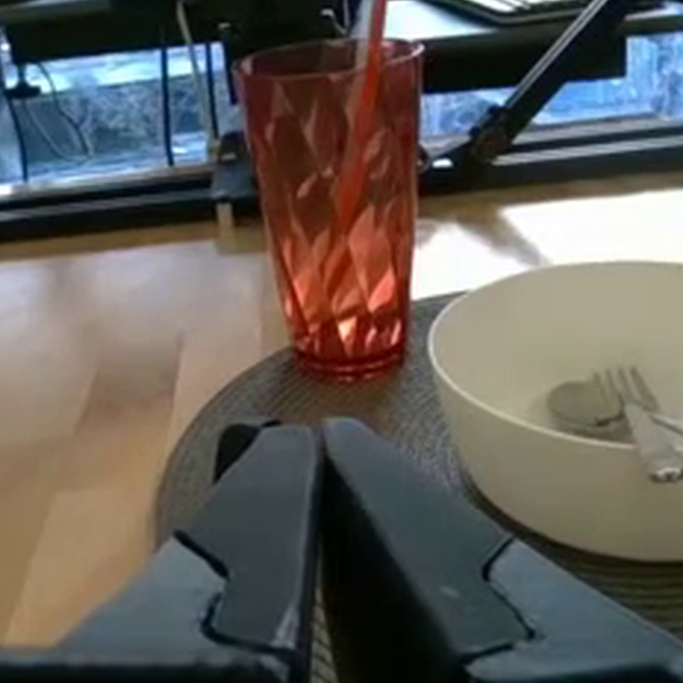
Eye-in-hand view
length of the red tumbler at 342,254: 17.0 centimeters
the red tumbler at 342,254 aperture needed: 7.3 centimeters
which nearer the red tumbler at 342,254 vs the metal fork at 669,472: the metal fork
